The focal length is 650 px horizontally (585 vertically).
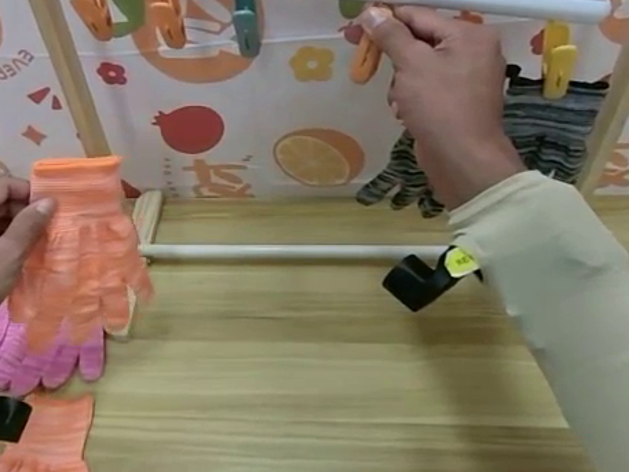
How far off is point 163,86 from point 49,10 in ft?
0.654

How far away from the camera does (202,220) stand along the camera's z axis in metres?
0.751

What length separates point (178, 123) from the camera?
660mm

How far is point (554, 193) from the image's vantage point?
35.6 centimetres

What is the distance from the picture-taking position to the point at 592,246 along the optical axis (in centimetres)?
34.9

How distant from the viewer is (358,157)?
28.98 inches

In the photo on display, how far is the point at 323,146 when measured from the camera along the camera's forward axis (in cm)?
70.9

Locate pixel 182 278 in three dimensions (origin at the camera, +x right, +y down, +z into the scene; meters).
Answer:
(-0.135, 0.048, 0.663)

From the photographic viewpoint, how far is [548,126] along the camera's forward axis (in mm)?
499

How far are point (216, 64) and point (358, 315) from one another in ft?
0.985

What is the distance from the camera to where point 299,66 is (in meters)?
0.611

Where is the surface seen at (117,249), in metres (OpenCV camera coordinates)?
(-0.156, 0.012, 0.508)

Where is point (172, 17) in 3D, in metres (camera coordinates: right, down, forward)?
(-0.097, -0.167, 0.422)

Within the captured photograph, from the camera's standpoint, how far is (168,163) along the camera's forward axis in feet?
2.359
